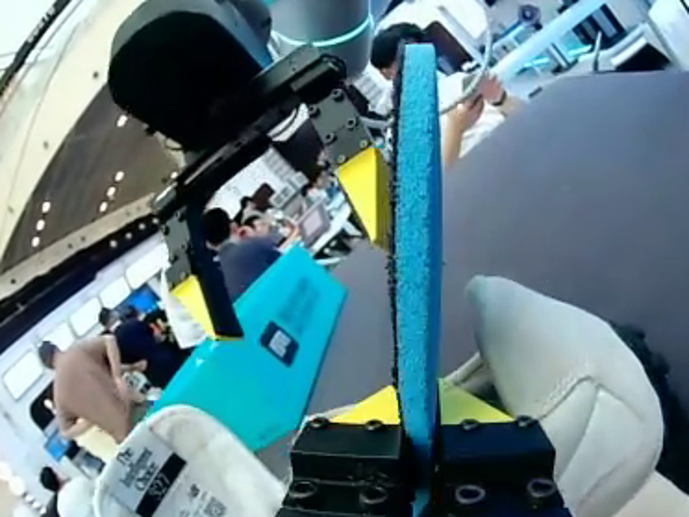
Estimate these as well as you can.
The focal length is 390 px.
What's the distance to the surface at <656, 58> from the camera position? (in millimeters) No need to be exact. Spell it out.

one thousand seven hundred thirty-three millimetres

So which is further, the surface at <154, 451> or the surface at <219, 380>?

the surface at <219, 380>

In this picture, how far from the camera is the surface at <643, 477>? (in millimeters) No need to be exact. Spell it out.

eighty-three millimetres

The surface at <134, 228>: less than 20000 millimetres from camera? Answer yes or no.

yes

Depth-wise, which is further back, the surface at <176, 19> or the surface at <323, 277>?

the surface at <323, 277>

